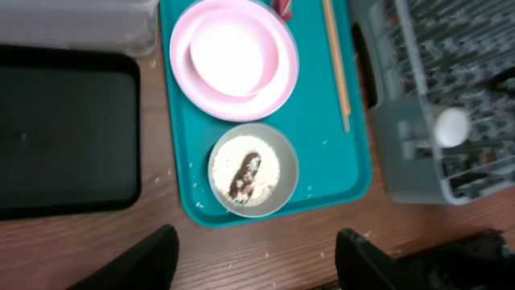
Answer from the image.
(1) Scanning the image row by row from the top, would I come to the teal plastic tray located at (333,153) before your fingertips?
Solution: Yes.
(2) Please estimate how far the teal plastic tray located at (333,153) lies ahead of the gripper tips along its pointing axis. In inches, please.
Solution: 12.1 in.
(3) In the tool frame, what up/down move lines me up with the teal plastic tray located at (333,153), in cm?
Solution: 12.7 cm down.
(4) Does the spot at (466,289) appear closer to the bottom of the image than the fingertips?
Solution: Yes.
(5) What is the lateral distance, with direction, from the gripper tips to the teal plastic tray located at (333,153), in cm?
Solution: 12.2 cm to the right.
